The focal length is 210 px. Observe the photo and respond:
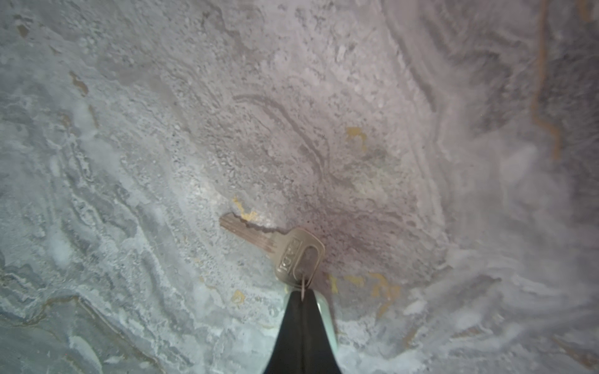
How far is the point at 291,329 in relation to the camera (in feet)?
0.229

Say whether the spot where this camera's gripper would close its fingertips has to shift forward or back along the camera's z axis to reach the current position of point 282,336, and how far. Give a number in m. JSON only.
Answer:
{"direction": "back", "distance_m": 0.027}

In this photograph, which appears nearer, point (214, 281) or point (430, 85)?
point (430, 85)

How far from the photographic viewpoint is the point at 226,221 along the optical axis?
0.107m

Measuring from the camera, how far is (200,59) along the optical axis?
3.62 inches

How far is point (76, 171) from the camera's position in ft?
0.367

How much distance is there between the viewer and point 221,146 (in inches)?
3.90

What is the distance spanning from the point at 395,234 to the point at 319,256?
0.123 ft

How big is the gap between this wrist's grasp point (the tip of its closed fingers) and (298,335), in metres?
0.027

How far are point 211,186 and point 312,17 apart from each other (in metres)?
0.083

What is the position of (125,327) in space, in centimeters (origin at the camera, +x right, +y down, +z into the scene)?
(-11.0, 8.5, 13.1)

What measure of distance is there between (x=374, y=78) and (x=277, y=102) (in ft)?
0.135

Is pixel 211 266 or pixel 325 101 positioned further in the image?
pixel 211 266

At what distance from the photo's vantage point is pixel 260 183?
0.330ft

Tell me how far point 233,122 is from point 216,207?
41 millimetres

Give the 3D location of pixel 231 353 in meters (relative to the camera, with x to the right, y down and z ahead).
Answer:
(-0.042, 0.096, 0.125)

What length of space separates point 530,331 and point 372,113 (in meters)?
0.124

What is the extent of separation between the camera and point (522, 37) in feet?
0.252

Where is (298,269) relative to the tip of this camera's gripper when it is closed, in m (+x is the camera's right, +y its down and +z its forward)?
(-0.001, -0.008, 0.013)

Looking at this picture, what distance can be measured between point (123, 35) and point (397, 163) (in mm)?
133

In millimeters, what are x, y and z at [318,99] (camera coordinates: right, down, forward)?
(7, -33, 90)

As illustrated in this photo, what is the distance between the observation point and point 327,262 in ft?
0.345

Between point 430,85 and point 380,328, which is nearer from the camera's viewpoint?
point 430,85

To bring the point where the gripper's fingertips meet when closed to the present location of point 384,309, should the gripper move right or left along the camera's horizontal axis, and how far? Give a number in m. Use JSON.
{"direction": "right", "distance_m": 0.043}

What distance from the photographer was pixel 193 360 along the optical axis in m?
0.130
